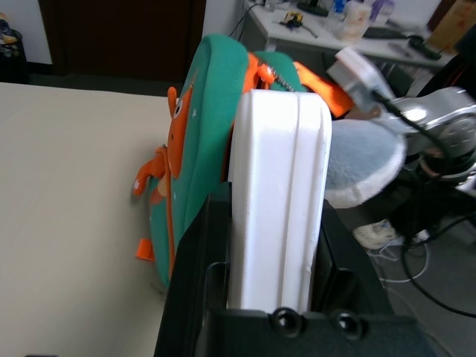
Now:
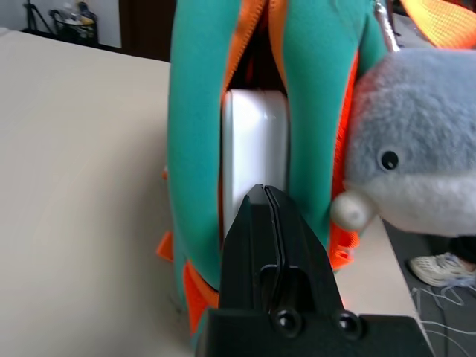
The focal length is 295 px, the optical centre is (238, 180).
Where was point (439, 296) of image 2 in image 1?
[378, 256]
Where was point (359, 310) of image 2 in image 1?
hidden
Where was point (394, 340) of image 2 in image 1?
on the gripper
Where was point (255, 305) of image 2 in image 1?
on the gripper
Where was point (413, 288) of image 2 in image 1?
hidden
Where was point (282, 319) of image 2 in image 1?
on the gripper
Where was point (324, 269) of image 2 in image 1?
on the gripper
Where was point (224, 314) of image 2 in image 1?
on the gripper
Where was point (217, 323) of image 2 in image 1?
on the gripper
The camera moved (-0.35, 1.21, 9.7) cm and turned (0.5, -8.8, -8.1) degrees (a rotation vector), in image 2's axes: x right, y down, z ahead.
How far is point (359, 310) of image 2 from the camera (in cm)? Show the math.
Same point in image 1: hidden, so can't triangulate
Estimated depth ≈ 29.0 cm
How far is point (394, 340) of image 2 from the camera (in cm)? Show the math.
Same point in image 1: it moves with the camera, so can't triangulate
Estimated depth ≈ 6.1 cm
